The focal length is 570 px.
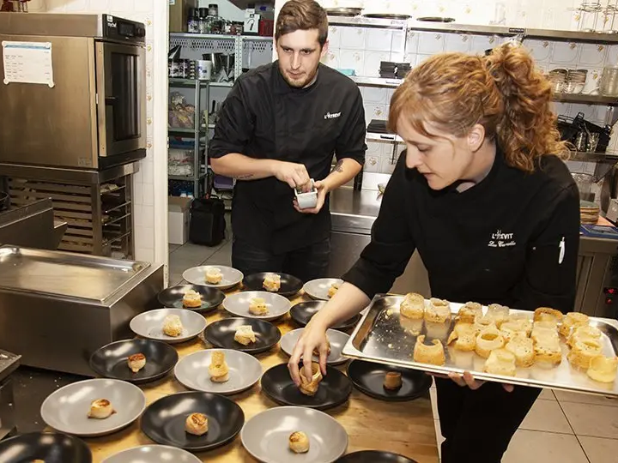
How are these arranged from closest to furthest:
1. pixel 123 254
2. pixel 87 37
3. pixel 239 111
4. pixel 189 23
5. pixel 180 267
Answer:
pixel 239 111
pixel 87 37
pixel 123 254
pixel 180 267
pixel 189 23

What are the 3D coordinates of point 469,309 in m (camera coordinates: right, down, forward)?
(0.42, 0.21, 1.52)

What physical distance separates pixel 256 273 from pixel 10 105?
220 centimetres

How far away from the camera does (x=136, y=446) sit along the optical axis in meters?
1.20

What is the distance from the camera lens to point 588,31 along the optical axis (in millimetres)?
3539

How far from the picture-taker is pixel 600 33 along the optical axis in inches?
137

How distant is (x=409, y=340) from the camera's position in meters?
1.49

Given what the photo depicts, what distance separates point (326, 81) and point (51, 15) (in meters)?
1.83

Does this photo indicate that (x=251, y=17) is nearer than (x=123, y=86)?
No

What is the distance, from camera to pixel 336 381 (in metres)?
1.49

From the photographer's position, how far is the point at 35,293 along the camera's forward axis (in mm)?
1555

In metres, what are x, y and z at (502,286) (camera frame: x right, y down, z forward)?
(0.54, 0.15, 1.59)

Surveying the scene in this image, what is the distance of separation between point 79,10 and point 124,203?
1333mm

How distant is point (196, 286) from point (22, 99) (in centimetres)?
215

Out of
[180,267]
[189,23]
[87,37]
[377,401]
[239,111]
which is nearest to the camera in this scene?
[377,401]

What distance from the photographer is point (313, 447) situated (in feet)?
4.15

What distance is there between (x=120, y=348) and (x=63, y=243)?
2372 millimetres

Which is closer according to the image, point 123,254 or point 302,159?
point 302,159

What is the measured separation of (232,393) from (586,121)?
3.37 m

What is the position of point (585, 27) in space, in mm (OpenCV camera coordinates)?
(1814, -1342, 3753)

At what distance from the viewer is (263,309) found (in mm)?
1868

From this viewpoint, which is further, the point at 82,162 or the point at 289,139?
the point at 82,162

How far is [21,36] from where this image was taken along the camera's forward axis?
327 cm
